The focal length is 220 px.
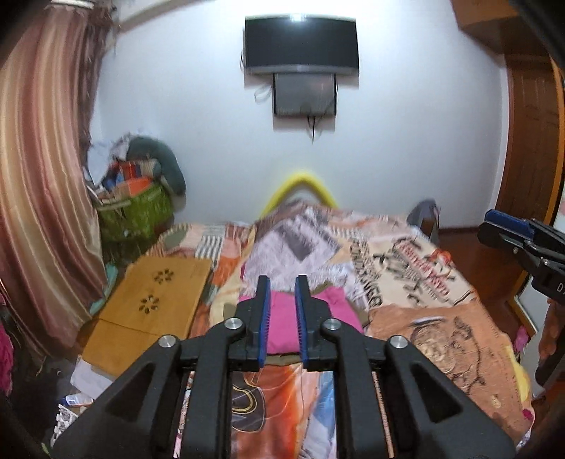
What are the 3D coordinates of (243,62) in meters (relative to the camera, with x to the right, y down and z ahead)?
(-0.270, -1.111, 1.132)

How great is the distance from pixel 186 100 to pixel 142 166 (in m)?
0.572

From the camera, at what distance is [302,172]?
59.37 inches

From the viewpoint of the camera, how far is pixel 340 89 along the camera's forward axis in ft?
3.993

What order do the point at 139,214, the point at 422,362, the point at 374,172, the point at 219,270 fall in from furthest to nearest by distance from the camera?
1. the point at 374,172
2. the point at 139,214
3. the point at 219,270
4. the point at 422,362

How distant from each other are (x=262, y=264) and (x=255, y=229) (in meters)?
0.232

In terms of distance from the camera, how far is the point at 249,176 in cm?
152.2

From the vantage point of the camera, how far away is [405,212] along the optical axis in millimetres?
1641

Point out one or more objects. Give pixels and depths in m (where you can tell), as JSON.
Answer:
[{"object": "wooden door", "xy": [530, 148]}, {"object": "wooden lap table", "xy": [155, 297], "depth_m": 0.582}, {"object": "TV", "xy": [300, 46], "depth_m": 1.024}, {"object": "curtain", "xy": [39, 184]}, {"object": "patterned sheet", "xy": [424, 268], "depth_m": 0.578}]

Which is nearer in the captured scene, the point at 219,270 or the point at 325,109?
the point at 219,270

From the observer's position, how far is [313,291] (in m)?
0.577

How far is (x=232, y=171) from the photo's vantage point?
1.505 metres

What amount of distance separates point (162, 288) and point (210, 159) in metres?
1.098

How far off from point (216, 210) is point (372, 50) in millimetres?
1710

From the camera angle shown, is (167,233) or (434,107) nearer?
(167,233)

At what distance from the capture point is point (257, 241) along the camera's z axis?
2.613 feet

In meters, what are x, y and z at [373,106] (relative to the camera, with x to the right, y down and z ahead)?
(0.627, -0.851, 1.260)

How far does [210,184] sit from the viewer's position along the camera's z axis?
154.7cm
